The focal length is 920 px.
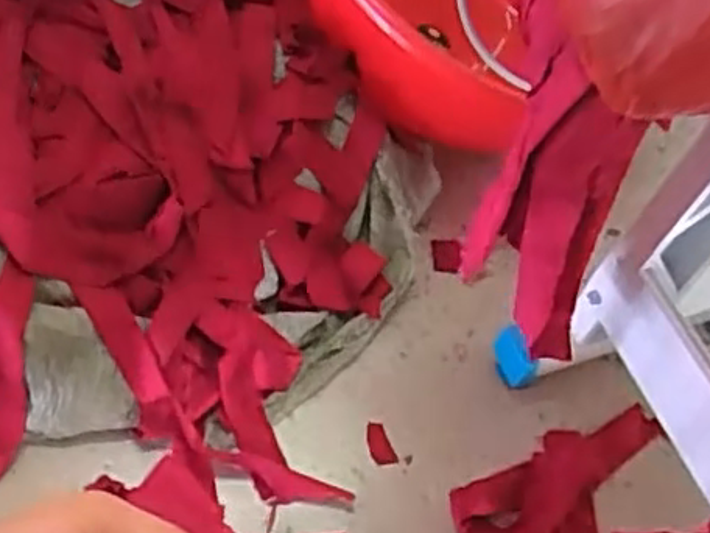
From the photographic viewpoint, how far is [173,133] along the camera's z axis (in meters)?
1.06

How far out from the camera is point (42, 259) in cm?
100.6

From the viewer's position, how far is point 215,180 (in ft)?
3.49

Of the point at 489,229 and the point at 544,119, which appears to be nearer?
the point at 544,119

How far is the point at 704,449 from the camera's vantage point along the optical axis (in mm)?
985

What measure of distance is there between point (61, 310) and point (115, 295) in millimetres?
62

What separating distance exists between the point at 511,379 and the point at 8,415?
57.7 cm

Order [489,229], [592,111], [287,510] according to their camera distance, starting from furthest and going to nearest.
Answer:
[287,510]
[489,229]
[592,111]

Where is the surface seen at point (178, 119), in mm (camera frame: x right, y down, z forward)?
(-210, -174, 1061)

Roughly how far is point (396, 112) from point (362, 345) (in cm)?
30.6

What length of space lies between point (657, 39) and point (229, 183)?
0.69 m

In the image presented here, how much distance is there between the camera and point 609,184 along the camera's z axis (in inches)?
28.15

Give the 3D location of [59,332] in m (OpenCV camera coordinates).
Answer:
(-0.326, 0.072, 1.005)

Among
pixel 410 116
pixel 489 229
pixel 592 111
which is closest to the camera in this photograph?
pixel 592 111

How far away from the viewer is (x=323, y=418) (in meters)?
1.09

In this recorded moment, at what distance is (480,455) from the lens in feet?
3.59

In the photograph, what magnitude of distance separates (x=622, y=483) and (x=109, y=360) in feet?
1.93

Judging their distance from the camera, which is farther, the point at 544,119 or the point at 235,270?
the point at 235,270

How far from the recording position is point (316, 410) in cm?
109.6

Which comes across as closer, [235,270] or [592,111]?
[592,111]

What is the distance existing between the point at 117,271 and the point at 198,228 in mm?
105

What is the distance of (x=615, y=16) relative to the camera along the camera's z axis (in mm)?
444

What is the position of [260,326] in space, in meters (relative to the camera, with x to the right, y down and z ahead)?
(-0.113, 0.068, 1.092)
